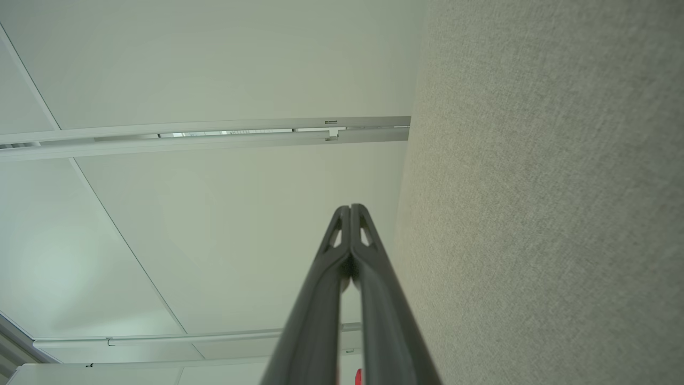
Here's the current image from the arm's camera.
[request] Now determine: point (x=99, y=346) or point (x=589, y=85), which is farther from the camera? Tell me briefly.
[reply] Point (x=99, y=346), by depth.
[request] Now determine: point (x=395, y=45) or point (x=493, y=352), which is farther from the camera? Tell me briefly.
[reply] Point (x=395, y=45), by depth.
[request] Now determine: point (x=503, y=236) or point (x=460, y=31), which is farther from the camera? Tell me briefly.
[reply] Point (x=460, y=31), by depth.
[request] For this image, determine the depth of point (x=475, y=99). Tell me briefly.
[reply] Around 220 millimetres.
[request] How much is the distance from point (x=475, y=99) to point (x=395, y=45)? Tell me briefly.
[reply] Close to 501 millimetres.
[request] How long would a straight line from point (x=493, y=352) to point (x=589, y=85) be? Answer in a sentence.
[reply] The distance is about 202 millimetres.
